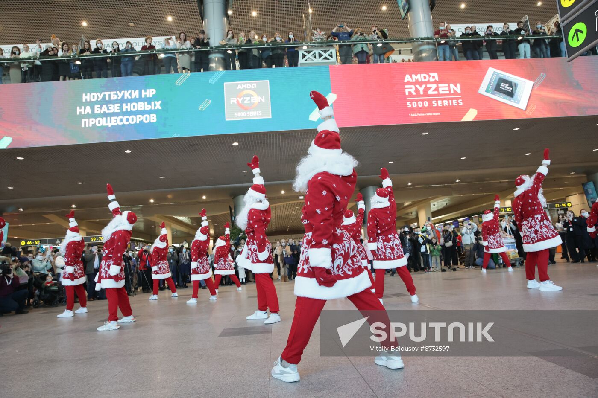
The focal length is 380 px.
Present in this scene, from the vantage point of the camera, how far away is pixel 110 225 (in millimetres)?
5809

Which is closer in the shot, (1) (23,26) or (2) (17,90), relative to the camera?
(2) (17,90)

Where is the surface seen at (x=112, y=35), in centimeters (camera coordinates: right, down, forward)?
(-900, -792, 1855)

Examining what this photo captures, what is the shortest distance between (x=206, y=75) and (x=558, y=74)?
410 inches

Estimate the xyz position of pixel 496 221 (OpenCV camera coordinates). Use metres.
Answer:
(5.51, 0.63, 10.68)

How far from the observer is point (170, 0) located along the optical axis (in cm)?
1647

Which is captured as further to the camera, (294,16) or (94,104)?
(294,16)

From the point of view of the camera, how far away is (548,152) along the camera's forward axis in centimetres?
586

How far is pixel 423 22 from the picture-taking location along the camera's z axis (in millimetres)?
13594

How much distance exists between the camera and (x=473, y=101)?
1120 cm

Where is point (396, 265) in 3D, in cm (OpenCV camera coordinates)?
(143, 98, 566)

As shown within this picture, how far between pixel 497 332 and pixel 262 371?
2085 millimetres

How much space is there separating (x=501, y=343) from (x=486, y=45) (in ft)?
36.7

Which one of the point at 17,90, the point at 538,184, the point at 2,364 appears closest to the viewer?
the point at 2,364

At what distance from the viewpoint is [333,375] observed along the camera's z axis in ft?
8.56

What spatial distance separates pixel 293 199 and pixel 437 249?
10.1m

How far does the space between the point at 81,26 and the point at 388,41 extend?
46.8 ft

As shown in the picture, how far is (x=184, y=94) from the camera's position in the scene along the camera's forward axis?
35.4ft

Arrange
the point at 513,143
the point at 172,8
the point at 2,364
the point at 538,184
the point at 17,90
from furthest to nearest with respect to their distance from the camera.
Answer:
the point at 172,8 > the point at 513,143 > the point at 17,90 > the point at 538,184 > the point at 2,364

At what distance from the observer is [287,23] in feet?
60.6

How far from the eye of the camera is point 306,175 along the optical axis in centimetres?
276

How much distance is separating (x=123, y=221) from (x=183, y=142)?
6.08 metres

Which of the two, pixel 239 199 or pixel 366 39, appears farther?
pixel 239 199
